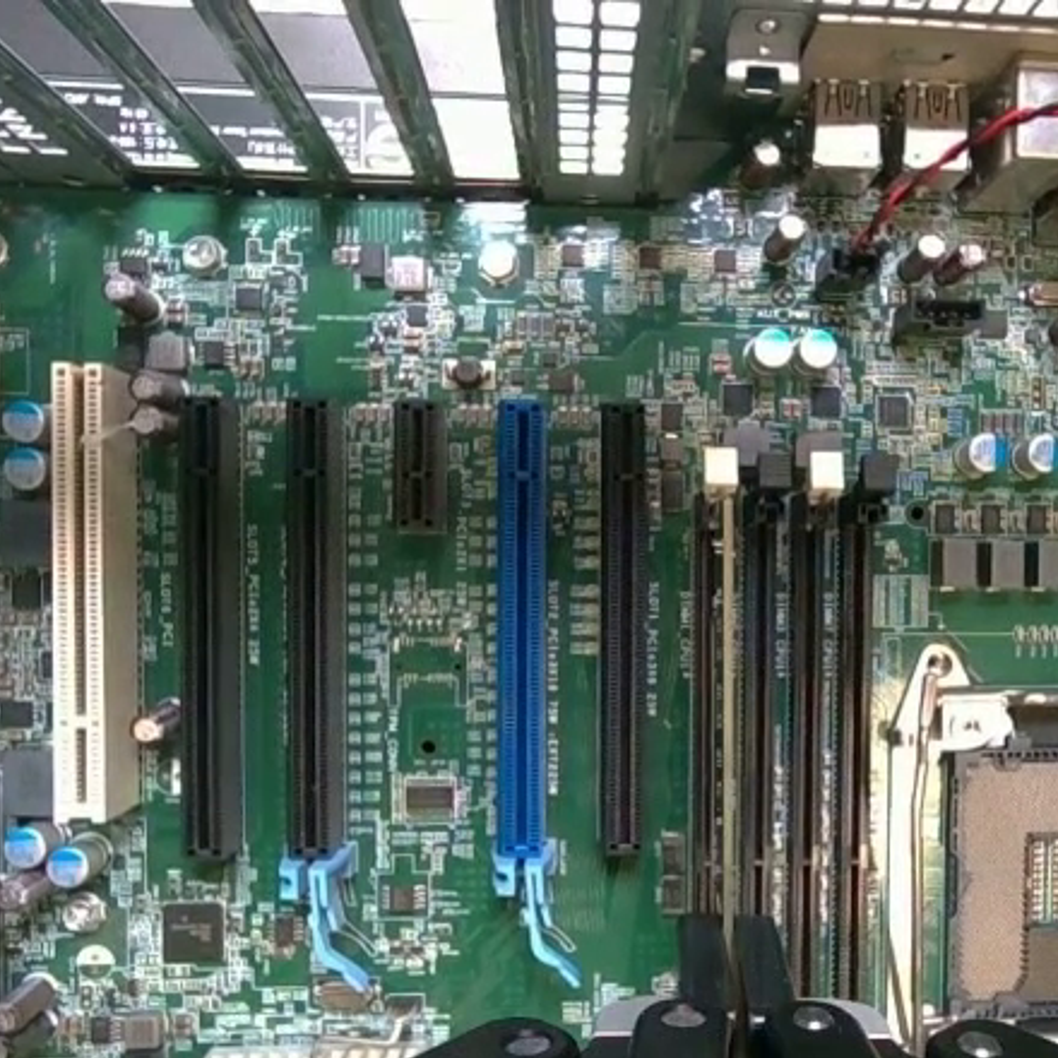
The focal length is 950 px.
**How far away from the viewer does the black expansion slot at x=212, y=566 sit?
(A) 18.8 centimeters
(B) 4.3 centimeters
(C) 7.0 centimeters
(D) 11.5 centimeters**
(A) 18.8 centimeters

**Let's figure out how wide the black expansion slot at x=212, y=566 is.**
1.2 centimeters

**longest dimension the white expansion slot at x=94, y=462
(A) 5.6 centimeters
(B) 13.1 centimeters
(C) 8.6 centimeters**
(C) 8.6 centimeters

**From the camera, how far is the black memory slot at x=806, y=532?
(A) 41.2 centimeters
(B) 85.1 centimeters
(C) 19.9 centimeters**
(C) 19.9 centimeters

